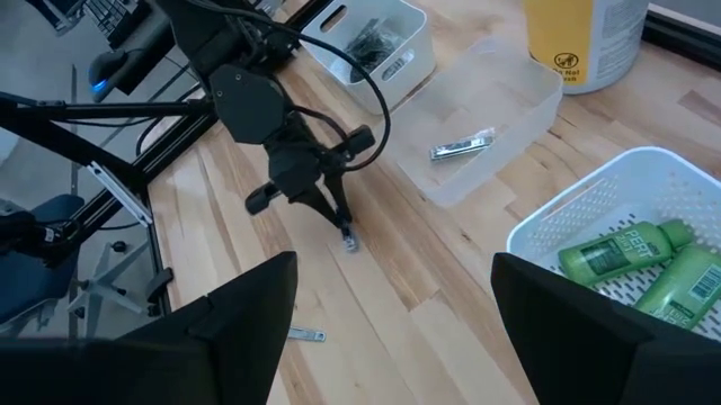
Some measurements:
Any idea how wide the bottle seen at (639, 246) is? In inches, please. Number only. 1.3
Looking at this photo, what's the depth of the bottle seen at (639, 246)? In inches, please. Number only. 12.1
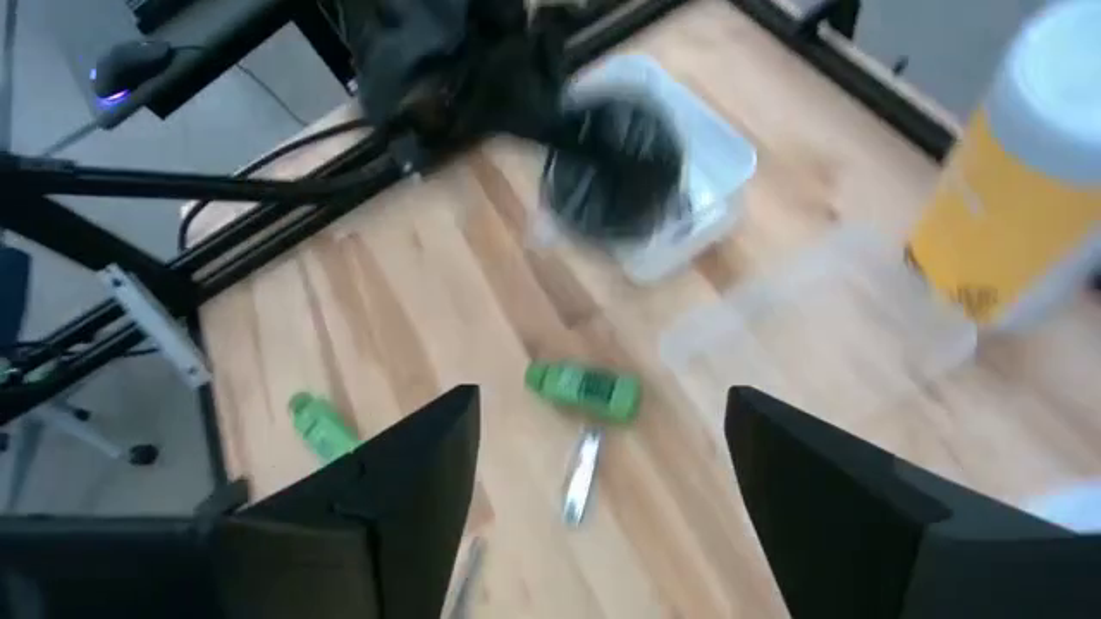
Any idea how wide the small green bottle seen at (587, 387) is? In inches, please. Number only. 1.4
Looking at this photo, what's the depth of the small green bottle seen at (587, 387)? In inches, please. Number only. 18.3
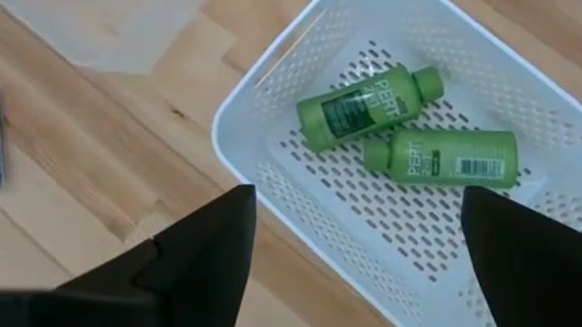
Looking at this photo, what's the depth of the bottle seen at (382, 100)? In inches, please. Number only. 11.4
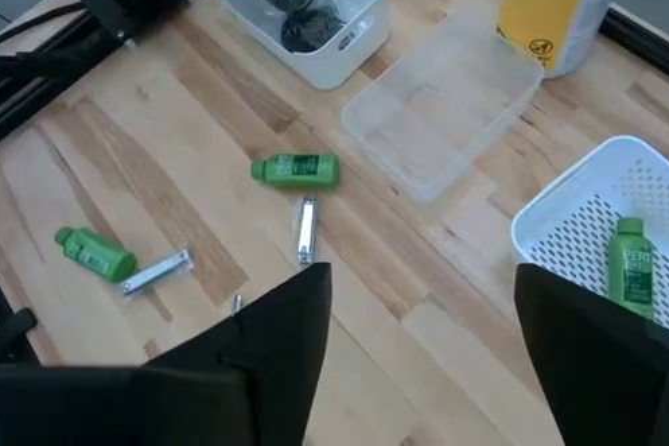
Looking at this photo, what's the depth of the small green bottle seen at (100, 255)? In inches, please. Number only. 19.0
